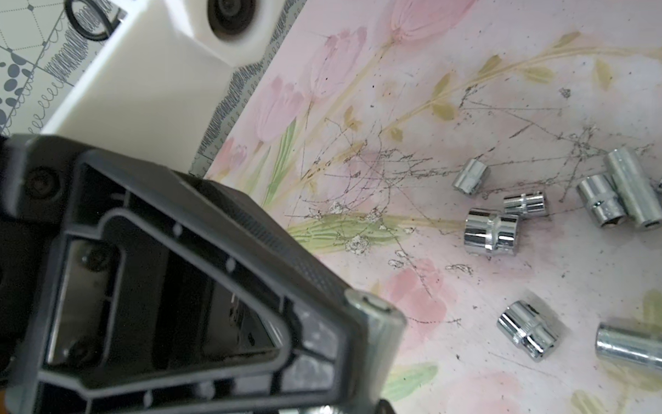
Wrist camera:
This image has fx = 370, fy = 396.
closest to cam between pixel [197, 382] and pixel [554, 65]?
pixel [197, 382]

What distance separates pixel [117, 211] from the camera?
9.0 centimeters

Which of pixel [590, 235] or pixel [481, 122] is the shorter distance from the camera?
pixel [590, 235]

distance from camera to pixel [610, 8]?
28.7 centimeters

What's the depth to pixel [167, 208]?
8.6 centimeters

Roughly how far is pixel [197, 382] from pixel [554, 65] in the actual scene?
33.2 centimeters

